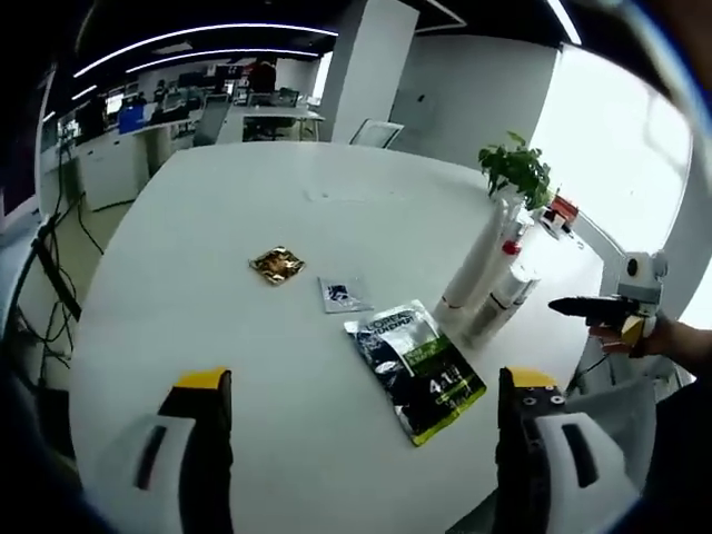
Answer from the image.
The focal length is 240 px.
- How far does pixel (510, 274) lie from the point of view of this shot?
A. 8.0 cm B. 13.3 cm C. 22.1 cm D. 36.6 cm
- C
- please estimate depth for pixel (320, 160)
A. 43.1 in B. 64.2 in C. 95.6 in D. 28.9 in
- D
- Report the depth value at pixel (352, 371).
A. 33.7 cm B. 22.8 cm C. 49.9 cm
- B
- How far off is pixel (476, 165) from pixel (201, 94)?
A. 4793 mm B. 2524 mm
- A
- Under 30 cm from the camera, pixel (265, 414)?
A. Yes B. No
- A
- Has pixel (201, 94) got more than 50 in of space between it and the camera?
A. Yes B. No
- A
